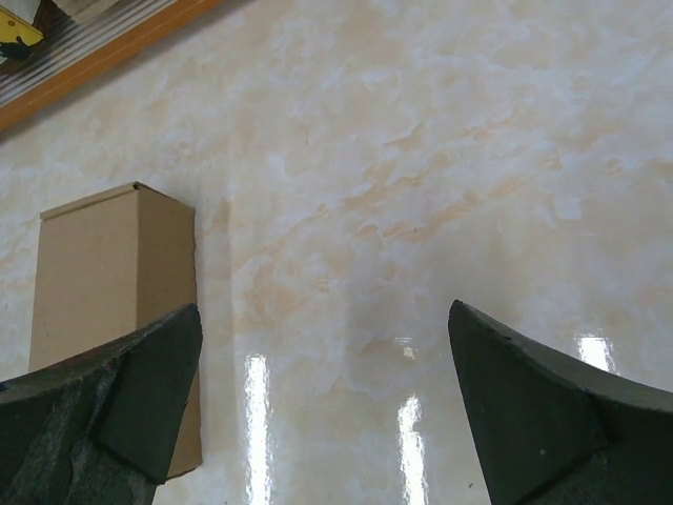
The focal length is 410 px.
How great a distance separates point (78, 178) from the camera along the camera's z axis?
0.366m

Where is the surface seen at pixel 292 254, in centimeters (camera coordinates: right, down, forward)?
(-2.9, -0.1, 27.1)

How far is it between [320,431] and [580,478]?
0.186 metres

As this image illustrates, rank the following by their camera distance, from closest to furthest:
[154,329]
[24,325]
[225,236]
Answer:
1. [154,329]
2. [225,236]
3. [24,325]

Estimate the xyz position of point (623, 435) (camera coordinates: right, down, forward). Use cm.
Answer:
(4.4, 2.7, 6.2)

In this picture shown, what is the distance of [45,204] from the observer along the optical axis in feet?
1.229

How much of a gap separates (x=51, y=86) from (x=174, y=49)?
121 mm

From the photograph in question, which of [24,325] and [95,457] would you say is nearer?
[95,457]

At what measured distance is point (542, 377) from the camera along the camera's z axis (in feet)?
0.280

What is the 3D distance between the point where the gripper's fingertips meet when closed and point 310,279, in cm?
11.5

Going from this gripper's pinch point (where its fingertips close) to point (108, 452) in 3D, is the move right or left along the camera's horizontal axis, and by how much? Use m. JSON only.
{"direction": "left", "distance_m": 0.044}

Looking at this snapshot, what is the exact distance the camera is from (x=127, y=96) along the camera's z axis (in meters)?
0.367

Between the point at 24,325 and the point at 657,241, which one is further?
the point at 24,325

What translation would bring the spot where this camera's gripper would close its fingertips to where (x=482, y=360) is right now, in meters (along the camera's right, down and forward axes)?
(0.045, 0.010, -0.031)

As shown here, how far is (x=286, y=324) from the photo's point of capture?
0.859ft

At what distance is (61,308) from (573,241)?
0.309 meters

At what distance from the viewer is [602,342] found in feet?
0.655

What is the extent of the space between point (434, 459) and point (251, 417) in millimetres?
113

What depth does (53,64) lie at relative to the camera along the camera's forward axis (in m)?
0.412

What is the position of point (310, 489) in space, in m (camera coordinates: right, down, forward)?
(-0.015, 0.134, 0.234)

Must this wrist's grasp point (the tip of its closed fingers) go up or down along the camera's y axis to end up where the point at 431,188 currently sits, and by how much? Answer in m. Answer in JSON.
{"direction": "up", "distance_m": 0.060}

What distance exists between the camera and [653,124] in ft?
0.697

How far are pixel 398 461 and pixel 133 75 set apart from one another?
1.252 feet

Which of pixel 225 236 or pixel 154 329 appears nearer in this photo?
pixel 154 329

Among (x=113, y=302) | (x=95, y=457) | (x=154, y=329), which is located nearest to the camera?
(x=95, y=457)

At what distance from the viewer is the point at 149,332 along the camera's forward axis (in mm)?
108

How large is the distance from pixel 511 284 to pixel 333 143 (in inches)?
5.70
